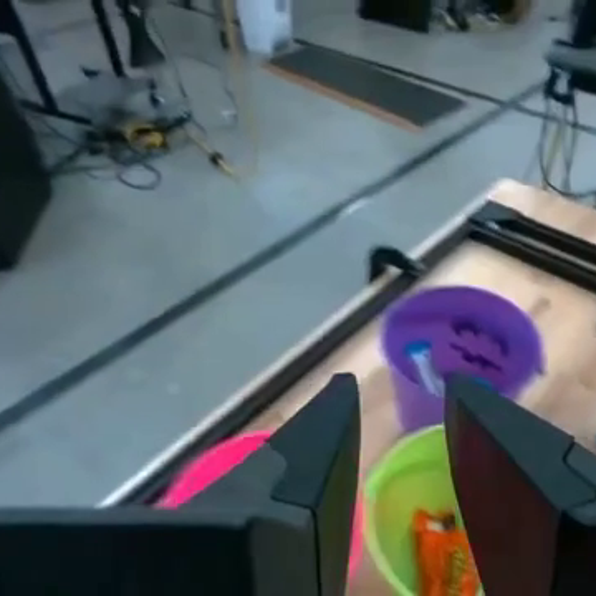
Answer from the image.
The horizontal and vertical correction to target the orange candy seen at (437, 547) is 5.7 cm to the right and 28.0 cm down.
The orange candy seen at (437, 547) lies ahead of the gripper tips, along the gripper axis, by 24.5 cm.
